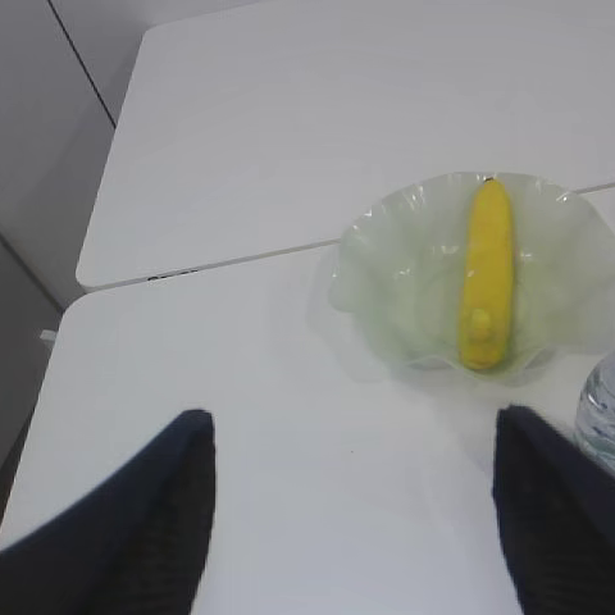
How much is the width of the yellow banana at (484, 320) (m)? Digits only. 0.035
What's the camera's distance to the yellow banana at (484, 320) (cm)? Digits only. 38.9
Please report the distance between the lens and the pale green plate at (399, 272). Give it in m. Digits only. 0.539
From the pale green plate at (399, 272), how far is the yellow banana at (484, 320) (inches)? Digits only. 6.2
